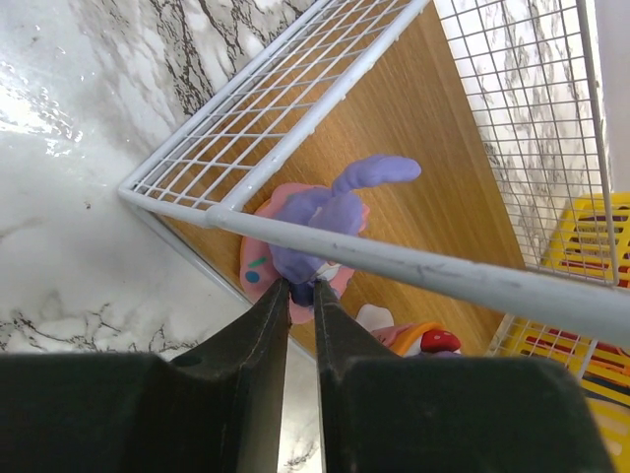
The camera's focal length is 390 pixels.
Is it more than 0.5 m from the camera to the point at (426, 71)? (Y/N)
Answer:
N.
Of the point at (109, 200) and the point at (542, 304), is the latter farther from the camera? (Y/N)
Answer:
N.
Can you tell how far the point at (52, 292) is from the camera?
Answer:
0.136 m.
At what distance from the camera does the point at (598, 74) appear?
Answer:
0.432 m.
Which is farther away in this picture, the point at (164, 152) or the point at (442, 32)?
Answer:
The point at (442, 32).
